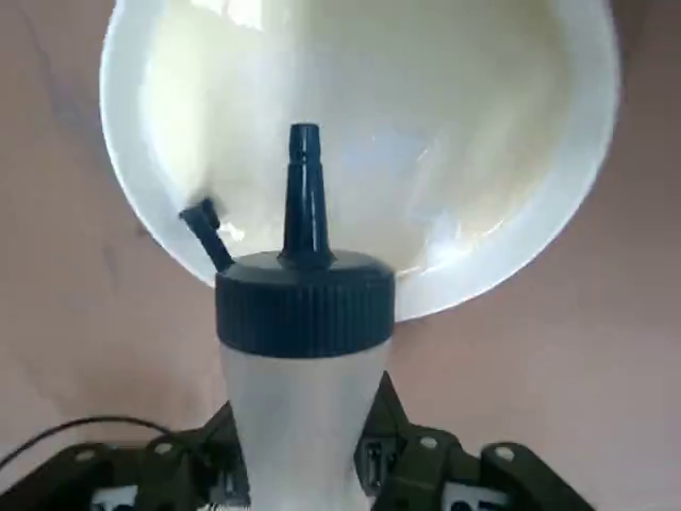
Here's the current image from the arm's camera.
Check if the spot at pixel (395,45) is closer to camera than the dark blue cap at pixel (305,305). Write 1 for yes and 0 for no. 0
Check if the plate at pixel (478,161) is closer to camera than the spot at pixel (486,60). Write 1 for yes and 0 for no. 0
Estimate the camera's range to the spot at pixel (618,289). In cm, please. Roughly 23.3 centimeters.
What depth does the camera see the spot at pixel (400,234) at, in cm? Approximately 19.9 centimeters.
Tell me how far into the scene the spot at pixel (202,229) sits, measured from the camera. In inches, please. About 7.0 inches from the camera.
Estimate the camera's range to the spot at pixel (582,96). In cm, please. I'd estimate 13.7 centimeters.
